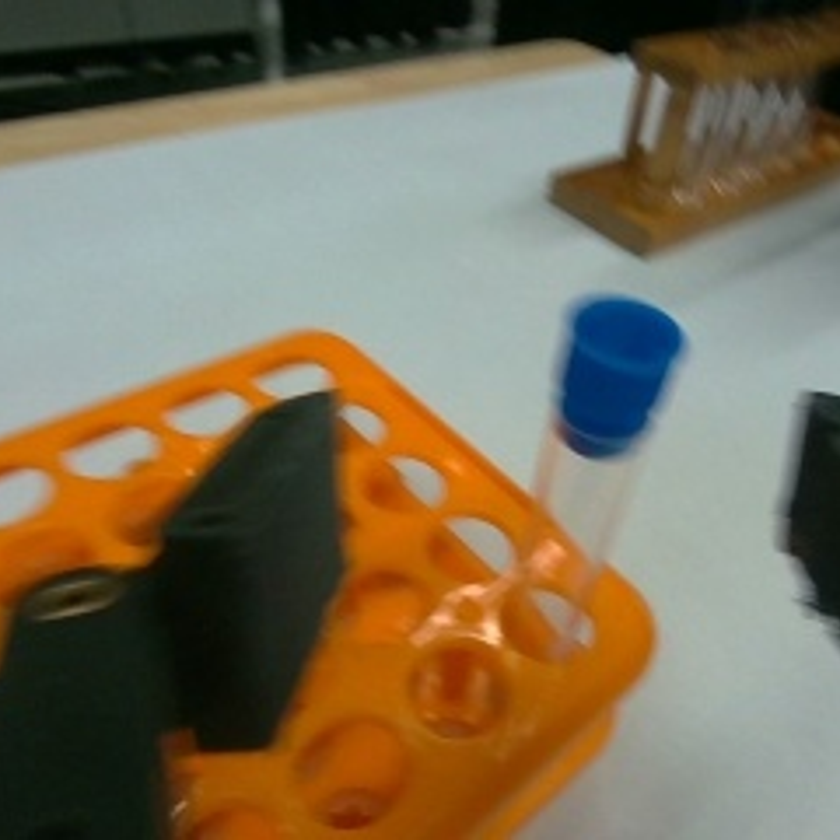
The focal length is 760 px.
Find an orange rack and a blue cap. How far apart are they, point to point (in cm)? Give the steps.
Orange rack: at (442, 726), depth ≈ 13.1 cm
Blue cap: at (624, 330), depth ≈ 10.5 cm
Difference across the image ≈ 7.0 cm
Depth difference = 13.1 − 10.5 = 2.6 cm
Distance = √(difference across the image² + depth difference²) = √(7.0² + 2.6²) = 7.5 cm
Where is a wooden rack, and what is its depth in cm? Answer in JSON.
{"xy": [729, 148], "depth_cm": 37.8}
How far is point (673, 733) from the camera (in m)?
0.18
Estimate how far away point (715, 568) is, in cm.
22.3
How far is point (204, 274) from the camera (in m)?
0.30
